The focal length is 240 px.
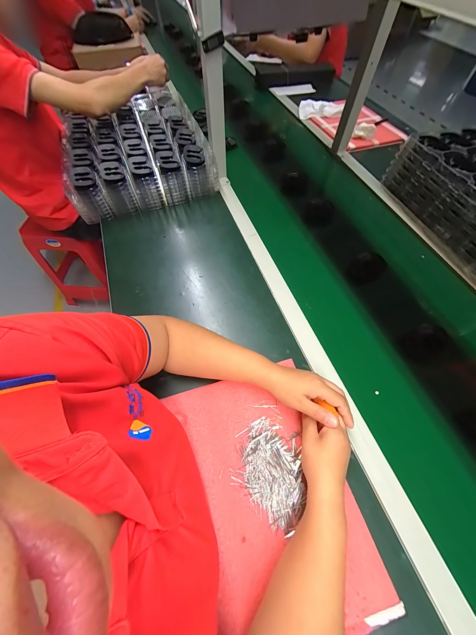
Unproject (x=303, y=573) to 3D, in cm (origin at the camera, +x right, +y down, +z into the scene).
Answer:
(7.5, 29.1, 26.7)

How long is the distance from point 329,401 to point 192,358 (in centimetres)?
22.8

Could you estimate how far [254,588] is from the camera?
0.304 meters

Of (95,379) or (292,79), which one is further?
(292,79)

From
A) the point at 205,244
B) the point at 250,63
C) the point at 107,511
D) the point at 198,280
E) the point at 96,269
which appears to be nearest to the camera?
the point at 107,511

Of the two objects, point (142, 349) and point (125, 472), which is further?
point (142, 349)

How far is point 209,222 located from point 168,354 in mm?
407

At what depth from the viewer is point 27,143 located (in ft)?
2.399

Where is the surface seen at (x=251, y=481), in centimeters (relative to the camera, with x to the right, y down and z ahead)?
(2.0, 24.9, 35.8)

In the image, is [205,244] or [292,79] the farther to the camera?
[292,79]

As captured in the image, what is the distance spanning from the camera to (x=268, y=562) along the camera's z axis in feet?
1.036

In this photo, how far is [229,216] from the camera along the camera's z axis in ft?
2.095

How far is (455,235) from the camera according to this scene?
568 mm

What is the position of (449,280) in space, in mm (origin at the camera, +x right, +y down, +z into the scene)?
(622, -109, 692)

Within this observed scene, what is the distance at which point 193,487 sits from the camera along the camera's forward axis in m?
0.283

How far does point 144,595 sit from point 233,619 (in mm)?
208

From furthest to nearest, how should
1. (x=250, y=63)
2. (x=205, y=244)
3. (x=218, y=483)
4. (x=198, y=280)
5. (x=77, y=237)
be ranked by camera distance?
(x=250, y=63), (x=77, y=237), (x=205, y=244), (x=198, y=280), (x=218, y=483)

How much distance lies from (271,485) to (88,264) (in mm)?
1181

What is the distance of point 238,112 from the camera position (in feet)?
3.411

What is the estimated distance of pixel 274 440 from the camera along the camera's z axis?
1.257ft

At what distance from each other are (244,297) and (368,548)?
1.470 ft

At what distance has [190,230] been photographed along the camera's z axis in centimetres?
63.9

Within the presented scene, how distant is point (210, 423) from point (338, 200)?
0.835m
